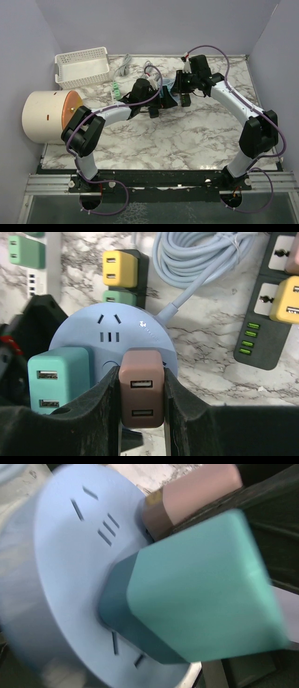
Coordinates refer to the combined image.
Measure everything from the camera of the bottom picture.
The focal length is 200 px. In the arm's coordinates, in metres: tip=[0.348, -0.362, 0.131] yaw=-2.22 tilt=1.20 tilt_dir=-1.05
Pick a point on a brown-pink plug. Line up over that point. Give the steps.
Brown-pink plug: pixel (190, 494)
Going straight down, the gripper lands at: (68, 606)
Offset right in the image ≈ -0.032 m (as if seen from straight overhead; perspective puts the point's pixel right of the landing spot)
Offset up in the image ≈ 0.044 m
Image right, in the arm's axes = (cos(yaw), sin(yaw)) = (cos(-2.22), sin(-2.22)) = (-0.605, -0.797)
Image up, in the arm's axes = (-sin(yaw), cos(yaw)) = (0.797, -0.605)
Move = offset right * image right + offset up * image up = -0.032 * (-0.605, -0.797) + 0.044 * (0.797, -0.605) = (0.054, -0.001) m
New position = tip + move = (0.348, -0.362) + (0.054, -0.001) = (0.402, -0.363) m
Distance to move = sqrt(0.054^2 + (-0.001)^2) = 0.054 m
Lined up to begin with (within 0.02 m)? 0.054 >= 0.02, so no
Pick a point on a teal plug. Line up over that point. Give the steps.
Teal plug: pixel (199, 594)
Going straight down, the gripper lands at: (68, 606)
Offset right in the image ≈ -0.060 m (as if seen from straight overhead; perspective puts the point's pixel right of the landing spot)
Offset up in the image ≈ 0.000 m
Image right, in the arm's axes = (cos(yaw), sin(yaw)) = (cos(-2.22), sin(-2.22)) = (-0.605, -0.797)
Image up, in the arm's axes = (-sin(yaw), cos(yaw)) = (0.797, -0.605)
Move = offset right * image right + offset up * image up = -0.060 * (-0.605, -0.797) + 0.000 * (0.797, -0.605) = (0.036, 0.048) m
New position = tip + move = (0.348, -0.362) + (0.036, 0.048) = (0.384, -0.314) m
Distance to move = sqrt(0.036^2 + 0.048^2) = 0.060 m
Lined up to begin with (within 0.02 m)? 0.060 >= 0.02, so no
